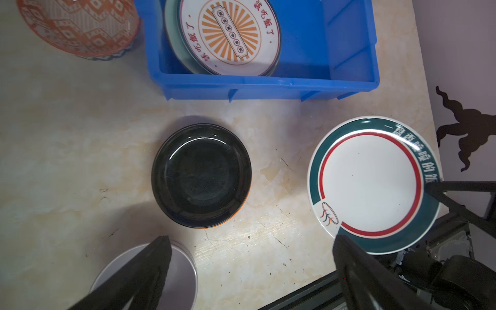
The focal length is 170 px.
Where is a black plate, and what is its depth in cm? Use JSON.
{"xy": [202, 165], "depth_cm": 28.4}
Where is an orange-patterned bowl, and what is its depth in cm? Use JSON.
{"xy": [92, 28], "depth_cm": 24.6}
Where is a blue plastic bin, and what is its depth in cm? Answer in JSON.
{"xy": [328, 61], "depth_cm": 39.3}
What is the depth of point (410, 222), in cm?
24.6
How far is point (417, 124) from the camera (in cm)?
48.5
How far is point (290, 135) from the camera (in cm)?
35.0
